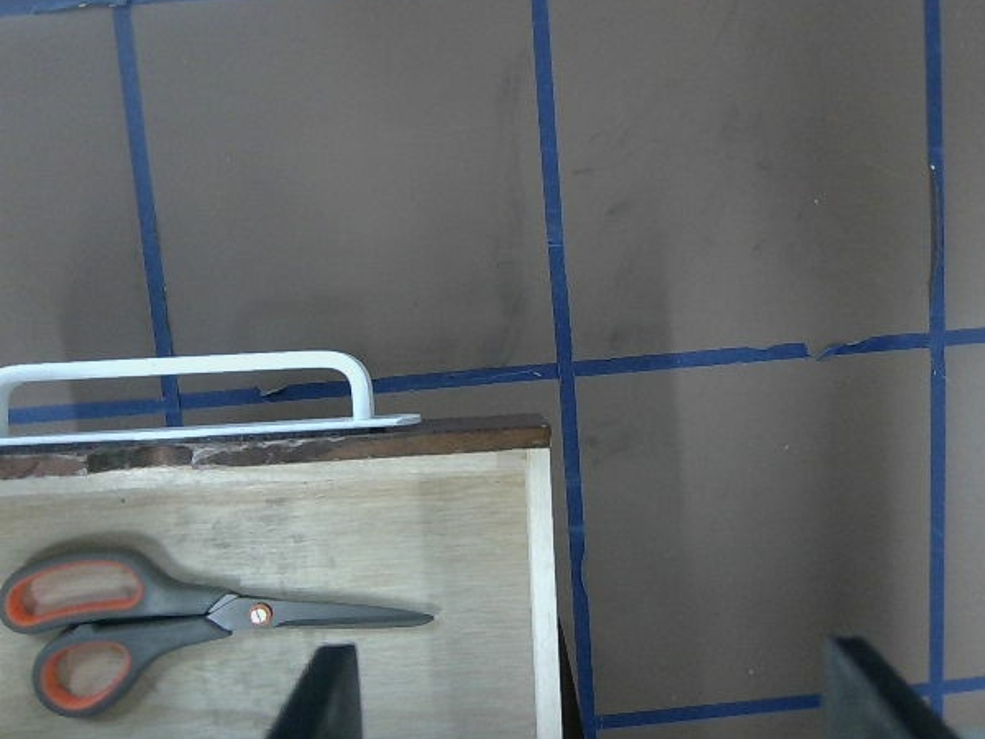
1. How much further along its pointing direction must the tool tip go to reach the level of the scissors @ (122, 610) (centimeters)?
around 18.8 centimeters
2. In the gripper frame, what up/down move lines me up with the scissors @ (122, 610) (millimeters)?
68 millimeters down
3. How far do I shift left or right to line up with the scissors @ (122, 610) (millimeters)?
202 millimeters left
